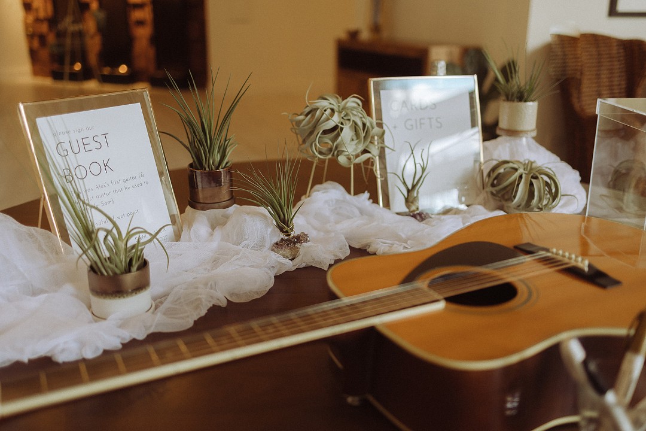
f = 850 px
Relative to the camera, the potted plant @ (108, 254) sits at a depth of 1139 millimetres.
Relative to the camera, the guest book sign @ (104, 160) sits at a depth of 1276 millimetres.
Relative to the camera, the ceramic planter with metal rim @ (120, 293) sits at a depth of 1080 millimetres.
